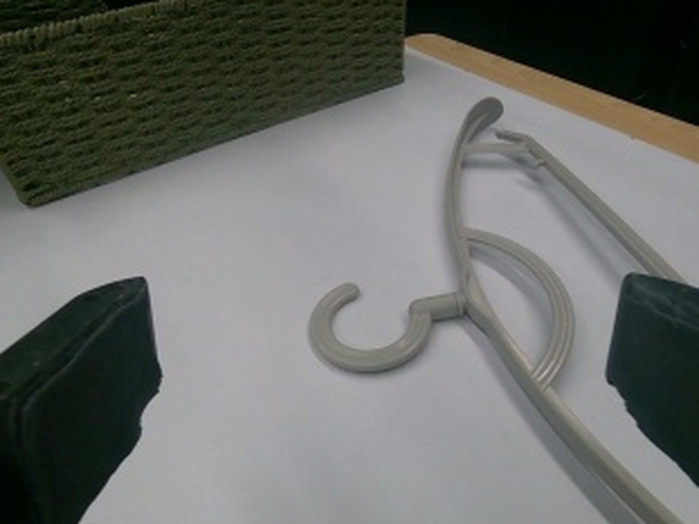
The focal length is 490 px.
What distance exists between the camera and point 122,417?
0.079 metres

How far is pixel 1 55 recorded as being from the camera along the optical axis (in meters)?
0.318

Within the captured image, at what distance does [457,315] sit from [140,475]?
0.557 ft

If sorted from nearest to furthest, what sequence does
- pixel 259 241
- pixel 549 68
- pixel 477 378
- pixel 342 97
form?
1. pixel 477 378
2. pixel 259 241
3. pixel 342 97
4. pixel 549 68

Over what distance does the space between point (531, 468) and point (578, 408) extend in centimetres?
3.9

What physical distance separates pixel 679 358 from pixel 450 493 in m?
0.145

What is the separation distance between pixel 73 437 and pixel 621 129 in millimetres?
505

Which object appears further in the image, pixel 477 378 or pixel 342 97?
pixel 342 97

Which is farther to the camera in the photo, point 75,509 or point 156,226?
point 156,226

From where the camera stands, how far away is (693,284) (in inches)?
10.84

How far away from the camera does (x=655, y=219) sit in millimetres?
321

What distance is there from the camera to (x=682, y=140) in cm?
43.4

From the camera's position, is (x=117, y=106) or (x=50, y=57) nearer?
(x=50, y=57)

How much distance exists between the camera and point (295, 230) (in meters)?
0.334

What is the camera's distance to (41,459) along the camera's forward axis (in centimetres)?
6.0

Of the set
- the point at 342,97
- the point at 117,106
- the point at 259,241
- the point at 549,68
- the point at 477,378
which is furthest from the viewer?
the point at 549,68

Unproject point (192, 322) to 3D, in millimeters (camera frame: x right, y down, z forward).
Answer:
(-89, 35, 275)

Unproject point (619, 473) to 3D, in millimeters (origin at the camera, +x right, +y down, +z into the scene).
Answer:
(102, 80, 187)

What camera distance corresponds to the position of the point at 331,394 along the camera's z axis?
23.5 centimetres

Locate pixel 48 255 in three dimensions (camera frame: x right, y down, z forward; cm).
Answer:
(-20.7, -0.5, 33.0)

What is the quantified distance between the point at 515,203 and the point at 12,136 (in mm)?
362

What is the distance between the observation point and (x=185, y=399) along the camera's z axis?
237 millimetres

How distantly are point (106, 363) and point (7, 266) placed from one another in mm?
315
